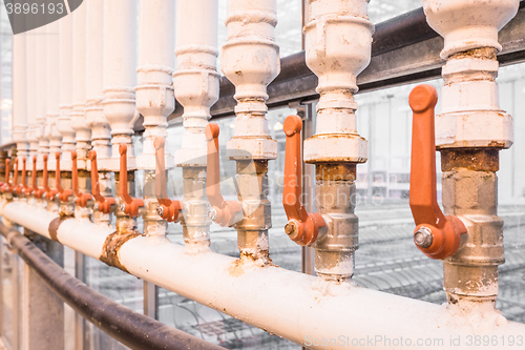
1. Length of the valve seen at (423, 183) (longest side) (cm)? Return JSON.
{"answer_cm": 12.5}
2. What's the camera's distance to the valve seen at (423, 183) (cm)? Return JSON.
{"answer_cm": 49.2}
